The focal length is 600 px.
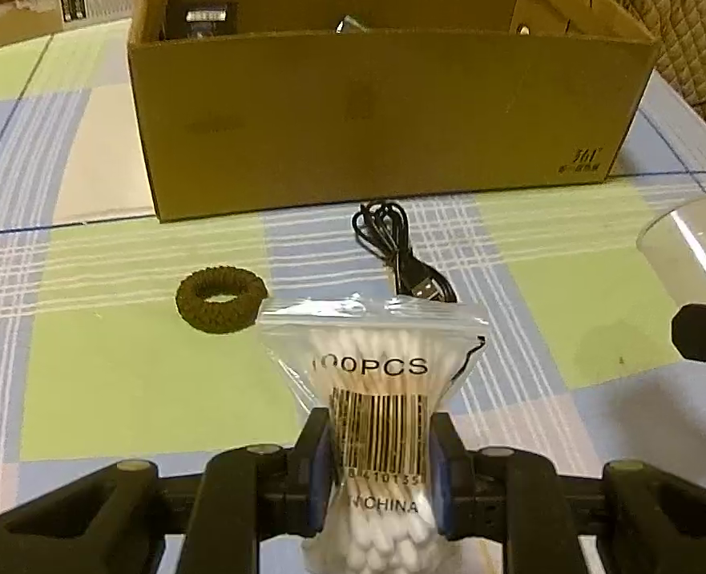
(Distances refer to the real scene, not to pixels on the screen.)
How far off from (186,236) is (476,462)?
0.302 metres

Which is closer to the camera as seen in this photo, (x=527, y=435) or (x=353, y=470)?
(x=353, y=470)

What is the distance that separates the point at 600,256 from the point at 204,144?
0.268 m

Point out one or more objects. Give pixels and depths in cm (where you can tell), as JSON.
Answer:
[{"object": "black USB cable", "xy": [400, 260]}, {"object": "open cardboard box", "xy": [384, 124], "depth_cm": 34.8}, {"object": "brown hair tie", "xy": [221, 298]}]

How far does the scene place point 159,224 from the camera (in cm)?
37.1

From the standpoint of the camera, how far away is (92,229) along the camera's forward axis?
0.364 m

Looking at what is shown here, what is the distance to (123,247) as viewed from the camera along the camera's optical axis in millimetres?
358

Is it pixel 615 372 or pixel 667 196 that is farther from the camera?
pixel 667 196

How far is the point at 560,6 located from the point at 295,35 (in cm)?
27.6

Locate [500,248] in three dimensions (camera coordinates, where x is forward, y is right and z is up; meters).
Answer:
(0.380, 0.096, 0.025)

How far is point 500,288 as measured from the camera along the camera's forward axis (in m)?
0.358

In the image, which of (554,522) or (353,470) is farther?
(353,470)

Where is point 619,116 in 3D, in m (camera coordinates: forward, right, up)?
(0.380, 0.189, 0.121)

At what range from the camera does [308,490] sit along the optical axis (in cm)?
9.5

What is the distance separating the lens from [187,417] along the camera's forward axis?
11.43 inches

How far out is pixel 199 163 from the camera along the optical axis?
340 millimetres

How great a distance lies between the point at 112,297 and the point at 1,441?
109mm

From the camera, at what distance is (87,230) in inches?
14.32
